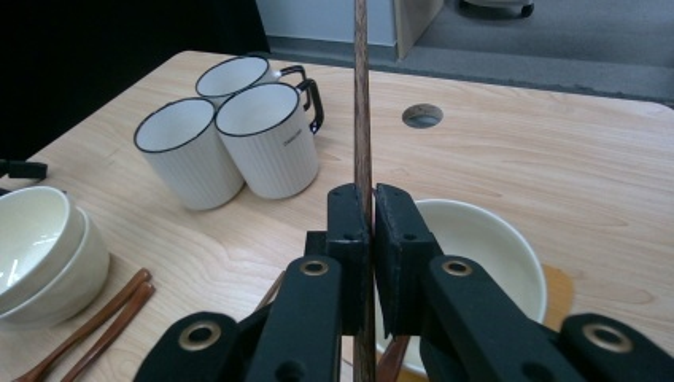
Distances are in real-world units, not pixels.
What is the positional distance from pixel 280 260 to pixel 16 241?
0.846ft

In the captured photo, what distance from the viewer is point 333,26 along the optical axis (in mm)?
1715

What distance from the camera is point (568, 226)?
0.294 m

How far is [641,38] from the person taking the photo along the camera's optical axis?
4.633ft

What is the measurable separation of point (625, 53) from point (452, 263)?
1.817m

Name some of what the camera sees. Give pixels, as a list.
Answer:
- chopstick (361, 102)

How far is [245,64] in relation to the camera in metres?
0.420

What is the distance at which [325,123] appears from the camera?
0.457 m

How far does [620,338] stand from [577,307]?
0.247 metres

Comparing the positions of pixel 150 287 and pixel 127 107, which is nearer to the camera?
pixel 150 287

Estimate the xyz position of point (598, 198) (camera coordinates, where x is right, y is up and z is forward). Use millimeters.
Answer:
(235, -7, 307)

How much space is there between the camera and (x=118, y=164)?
0.487m

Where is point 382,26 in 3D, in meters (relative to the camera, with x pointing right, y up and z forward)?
(0.213, 0.754, 1.579)

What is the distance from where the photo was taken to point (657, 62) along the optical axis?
1301mm

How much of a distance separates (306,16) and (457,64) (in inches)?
31.23

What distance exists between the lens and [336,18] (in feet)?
5.482

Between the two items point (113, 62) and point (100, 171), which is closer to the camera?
point (100, 171)

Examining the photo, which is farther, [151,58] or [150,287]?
[151,58]
